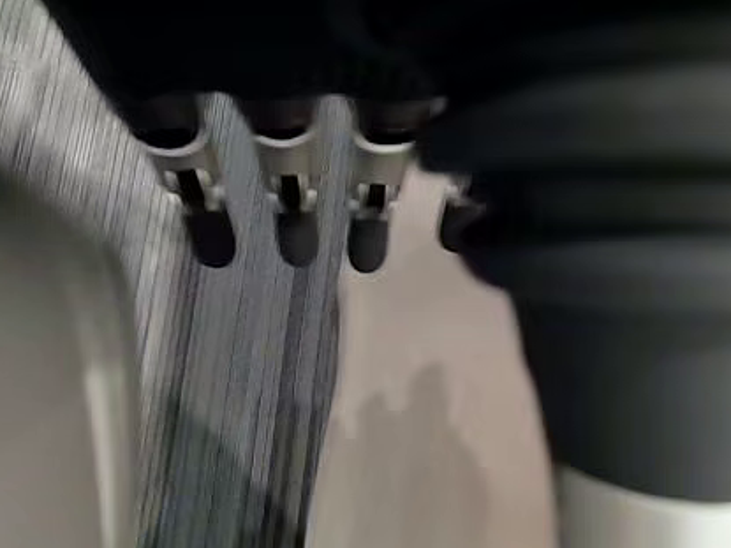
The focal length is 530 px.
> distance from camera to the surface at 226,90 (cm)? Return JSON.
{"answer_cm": 8.9}
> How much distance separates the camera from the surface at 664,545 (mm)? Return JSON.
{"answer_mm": 64}
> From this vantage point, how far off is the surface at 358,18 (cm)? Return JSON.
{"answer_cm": 6.6}
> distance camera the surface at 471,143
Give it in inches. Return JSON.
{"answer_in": 2.5}
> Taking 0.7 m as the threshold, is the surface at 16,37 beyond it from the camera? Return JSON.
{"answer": false}
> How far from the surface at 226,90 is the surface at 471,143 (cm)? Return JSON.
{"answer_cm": 4.5}
